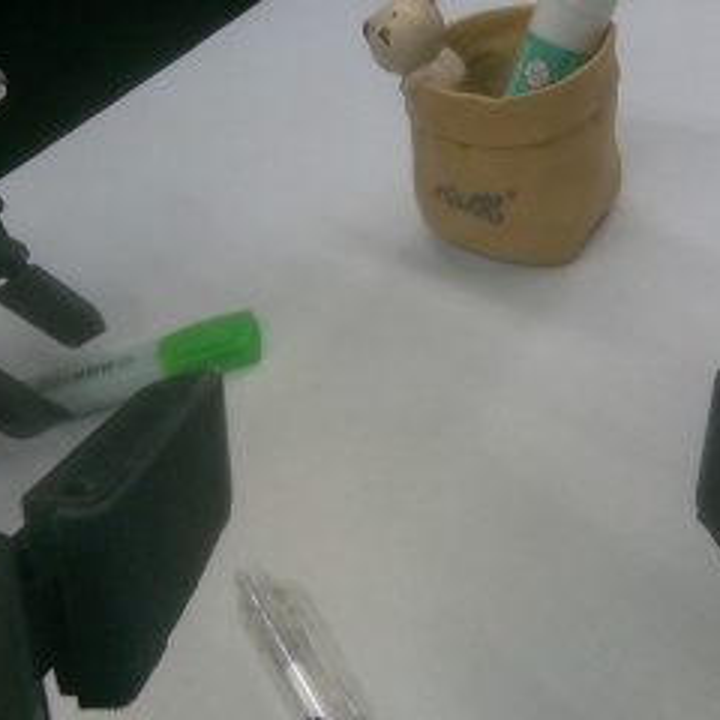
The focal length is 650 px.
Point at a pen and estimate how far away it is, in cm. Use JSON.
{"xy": [295, 655], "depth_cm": 19.1}
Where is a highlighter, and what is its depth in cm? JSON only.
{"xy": [160, 355], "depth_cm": 27.5}
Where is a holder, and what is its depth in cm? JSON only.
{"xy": [514, 148], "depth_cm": 22.5}
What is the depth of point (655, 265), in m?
0.252
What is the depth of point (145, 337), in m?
0.307
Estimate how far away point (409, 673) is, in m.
0.179
